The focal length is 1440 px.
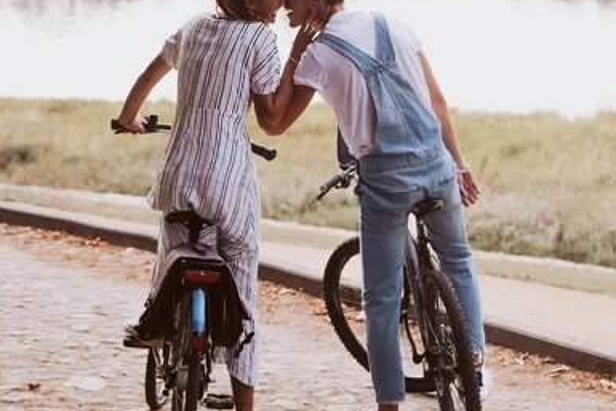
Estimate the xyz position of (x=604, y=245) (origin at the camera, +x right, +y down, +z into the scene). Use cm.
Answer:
(306, 41, 1474)

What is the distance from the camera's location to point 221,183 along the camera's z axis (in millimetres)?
5262

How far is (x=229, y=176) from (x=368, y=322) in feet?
2.70

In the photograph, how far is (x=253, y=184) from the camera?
5375 millimetres

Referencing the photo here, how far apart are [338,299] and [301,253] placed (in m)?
4.15

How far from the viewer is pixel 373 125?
5.30 meters

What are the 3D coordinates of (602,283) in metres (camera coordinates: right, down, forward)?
(2.24, 0.60, 10.84)

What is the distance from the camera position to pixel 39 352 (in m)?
7.49

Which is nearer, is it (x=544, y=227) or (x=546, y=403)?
(x=546, y=403)

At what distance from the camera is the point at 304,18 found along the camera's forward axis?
5.26 m

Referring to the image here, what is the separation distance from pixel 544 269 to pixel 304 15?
688cm

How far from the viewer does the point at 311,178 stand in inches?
768

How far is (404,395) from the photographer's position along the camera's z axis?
5669 millimetres

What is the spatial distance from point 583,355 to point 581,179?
1268 centimetres

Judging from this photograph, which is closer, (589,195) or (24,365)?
(24,365)

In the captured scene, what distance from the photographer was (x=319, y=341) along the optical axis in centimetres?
810

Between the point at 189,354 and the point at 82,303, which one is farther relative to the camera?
the point at 82,303

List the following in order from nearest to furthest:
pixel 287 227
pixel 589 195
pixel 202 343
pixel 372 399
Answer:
pixel 202 343 → pixel 372 399 → pixel 287 227 → pixel 589 195

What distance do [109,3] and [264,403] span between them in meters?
69.3

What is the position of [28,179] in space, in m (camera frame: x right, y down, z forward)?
(-4.05, -0.37, 20.97)

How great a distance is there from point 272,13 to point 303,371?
2.51m

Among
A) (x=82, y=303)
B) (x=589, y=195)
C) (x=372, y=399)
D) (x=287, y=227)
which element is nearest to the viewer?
(x=372, y=399)

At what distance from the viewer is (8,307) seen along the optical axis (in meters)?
8.64
